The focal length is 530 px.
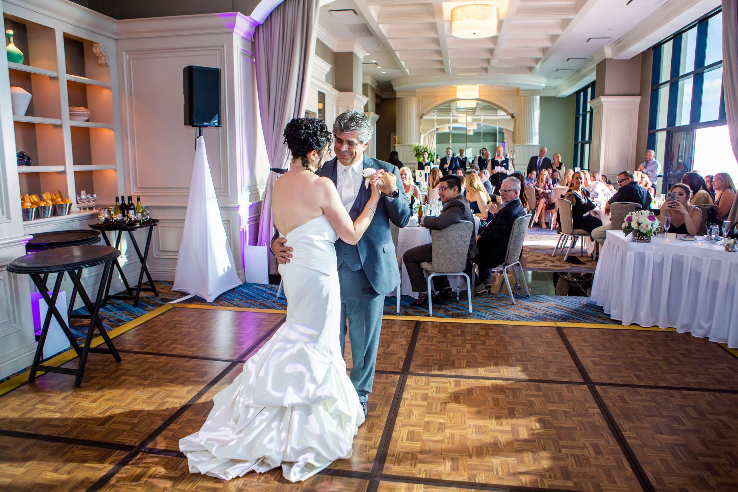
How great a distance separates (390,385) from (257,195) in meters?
3.76

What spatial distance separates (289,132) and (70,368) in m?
2.47

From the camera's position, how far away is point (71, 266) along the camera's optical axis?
3.19 metres

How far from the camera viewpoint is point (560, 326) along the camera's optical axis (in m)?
4.62

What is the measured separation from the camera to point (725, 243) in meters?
4.30

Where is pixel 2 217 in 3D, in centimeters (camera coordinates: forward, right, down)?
(350, -243, -19)

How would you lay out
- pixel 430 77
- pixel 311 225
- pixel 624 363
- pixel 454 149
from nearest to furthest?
pixel 311 225
pixel 624 363
pixel 430 77
pixel 454 149

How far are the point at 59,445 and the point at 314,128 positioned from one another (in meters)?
2.05

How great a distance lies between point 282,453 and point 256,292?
11.2 ft

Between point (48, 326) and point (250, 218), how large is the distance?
3030mm

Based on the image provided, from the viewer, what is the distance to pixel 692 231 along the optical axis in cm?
502

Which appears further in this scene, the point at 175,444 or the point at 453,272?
the point at 453,272

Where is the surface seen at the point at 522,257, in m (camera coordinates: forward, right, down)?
(7.36, 2.14, 0.16)

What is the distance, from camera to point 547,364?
375 centimetres

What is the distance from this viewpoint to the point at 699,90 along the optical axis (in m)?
9.38

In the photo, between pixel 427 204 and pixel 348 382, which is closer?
pixel 348 382

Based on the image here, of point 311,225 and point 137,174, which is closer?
point 311,225

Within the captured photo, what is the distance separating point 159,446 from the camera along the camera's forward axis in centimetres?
266

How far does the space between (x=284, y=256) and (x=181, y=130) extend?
4.04 metres

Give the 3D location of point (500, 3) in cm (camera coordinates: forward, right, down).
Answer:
(849, 212, -390)

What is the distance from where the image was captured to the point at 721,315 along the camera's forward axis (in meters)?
4.11

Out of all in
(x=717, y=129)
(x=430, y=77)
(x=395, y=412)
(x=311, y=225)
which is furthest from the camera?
(x=430, y=77)

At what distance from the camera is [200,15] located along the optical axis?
5.71 m
